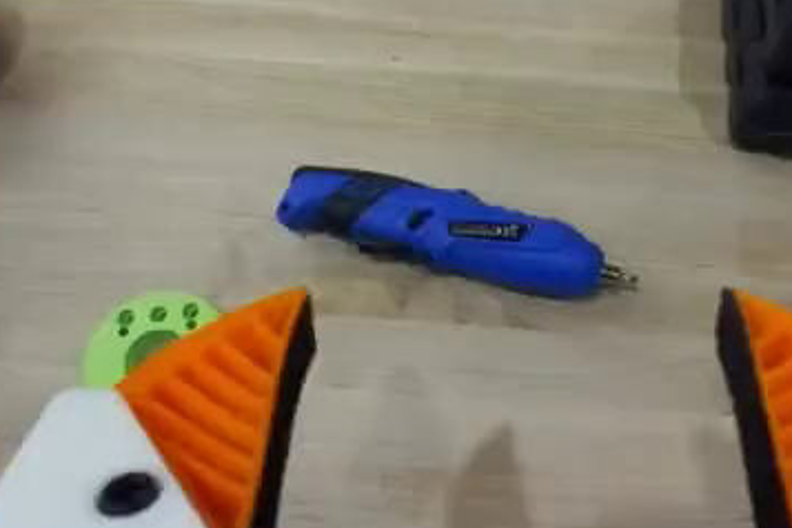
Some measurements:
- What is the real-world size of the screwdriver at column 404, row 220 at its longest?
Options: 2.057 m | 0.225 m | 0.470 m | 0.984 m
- 0.225 m
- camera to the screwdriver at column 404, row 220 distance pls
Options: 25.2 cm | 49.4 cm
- 49.4 cm
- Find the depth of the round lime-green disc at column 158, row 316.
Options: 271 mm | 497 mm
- 497 mm
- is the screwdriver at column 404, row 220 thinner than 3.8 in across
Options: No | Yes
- Yes
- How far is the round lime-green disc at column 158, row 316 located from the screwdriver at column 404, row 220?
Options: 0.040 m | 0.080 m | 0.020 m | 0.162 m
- 0.162 m
